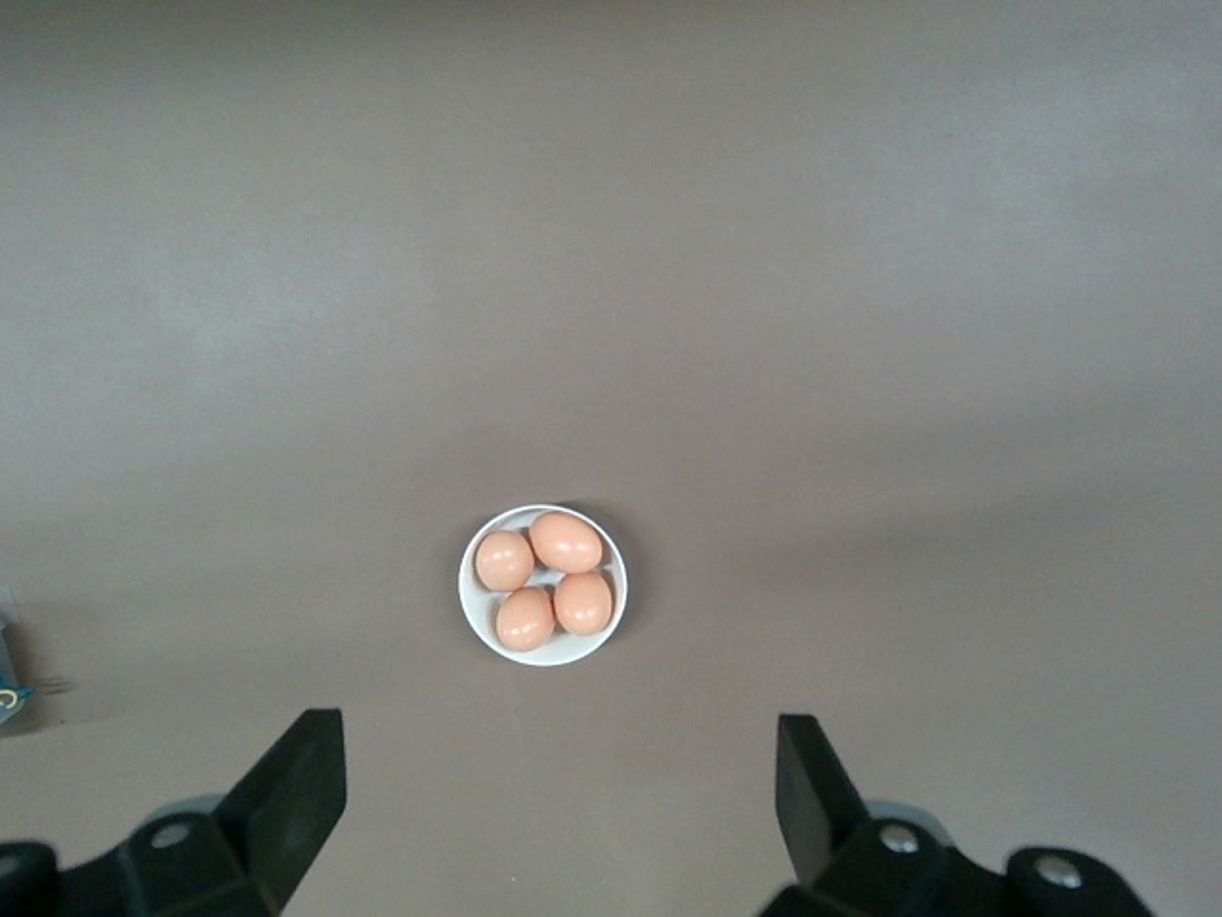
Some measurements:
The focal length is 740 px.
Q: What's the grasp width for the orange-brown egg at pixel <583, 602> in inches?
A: ~1.5 inches.
